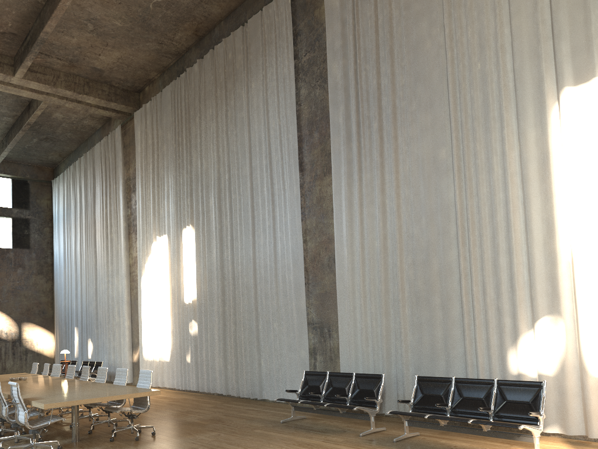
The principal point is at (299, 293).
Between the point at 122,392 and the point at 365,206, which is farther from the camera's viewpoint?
the point at 365,206

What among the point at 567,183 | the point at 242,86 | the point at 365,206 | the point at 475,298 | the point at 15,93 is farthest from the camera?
the point at 15,93

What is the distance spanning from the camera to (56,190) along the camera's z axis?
73.7 feet

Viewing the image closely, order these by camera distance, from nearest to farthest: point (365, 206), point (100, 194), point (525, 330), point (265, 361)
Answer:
point (525, 330), point (365, 206), point (265, 361), point (100, 194)

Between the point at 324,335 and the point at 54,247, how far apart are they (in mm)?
17287

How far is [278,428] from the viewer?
26.8 feet

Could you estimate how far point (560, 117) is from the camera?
653cm

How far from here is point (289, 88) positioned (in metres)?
10.6

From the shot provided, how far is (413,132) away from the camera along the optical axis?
8265mm

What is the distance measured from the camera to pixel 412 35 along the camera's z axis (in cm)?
832

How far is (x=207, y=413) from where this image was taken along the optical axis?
10.0 metres

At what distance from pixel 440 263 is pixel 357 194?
2087 mm

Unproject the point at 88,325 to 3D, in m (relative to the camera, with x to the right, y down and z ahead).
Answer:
(-7.87, 1.19, 19.19)

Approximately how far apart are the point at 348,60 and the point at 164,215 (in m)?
7.41

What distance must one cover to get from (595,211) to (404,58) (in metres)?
4.05

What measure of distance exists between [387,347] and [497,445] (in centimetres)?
260

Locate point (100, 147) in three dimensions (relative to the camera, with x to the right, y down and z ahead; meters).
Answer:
(-7.16, -5.28, 18.52)

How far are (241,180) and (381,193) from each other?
13.9ft

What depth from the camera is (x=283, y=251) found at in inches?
422

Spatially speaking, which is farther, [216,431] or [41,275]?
[41,275]

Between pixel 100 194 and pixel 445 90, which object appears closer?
pixel 445 90

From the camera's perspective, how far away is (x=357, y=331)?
30.2 ft

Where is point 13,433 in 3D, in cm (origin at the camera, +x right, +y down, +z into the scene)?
(-491, 240, 883)
